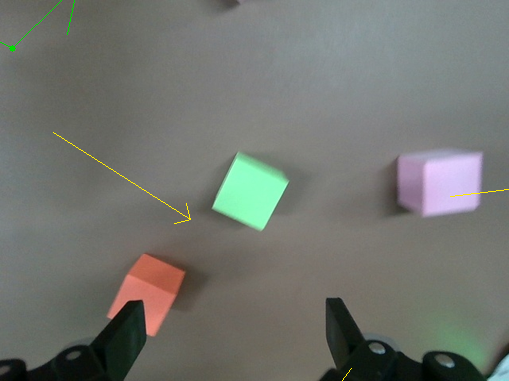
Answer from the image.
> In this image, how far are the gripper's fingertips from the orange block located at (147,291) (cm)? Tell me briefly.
Something like 20.1 centimetres.
